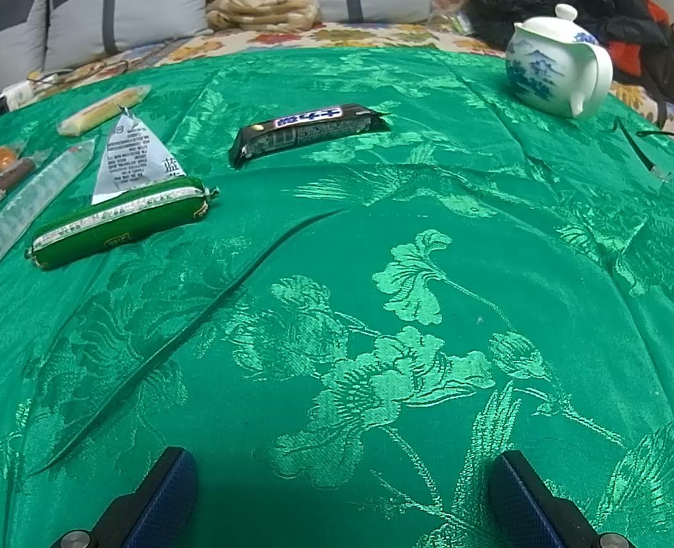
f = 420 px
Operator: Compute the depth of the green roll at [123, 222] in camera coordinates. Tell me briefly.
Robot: 18.4 cm or so.
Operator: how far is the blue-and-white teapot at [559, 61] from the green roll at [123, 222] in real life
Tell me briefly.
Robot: Approximately 34.9 cm.
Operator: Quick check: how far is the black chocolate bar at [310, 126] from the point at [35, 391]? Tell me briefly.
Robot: Best guess: 20.7 cm.
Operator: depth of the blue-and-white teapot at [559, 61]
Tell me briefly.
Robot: 29.3 cm, roughly.
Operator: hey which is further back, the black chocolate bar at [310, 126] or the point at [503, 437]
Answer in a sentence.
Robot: My answer is the black chocolate bar at [310, 126].
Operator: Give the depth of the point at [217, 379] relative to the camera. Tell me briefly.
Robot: About 13.5 cm.
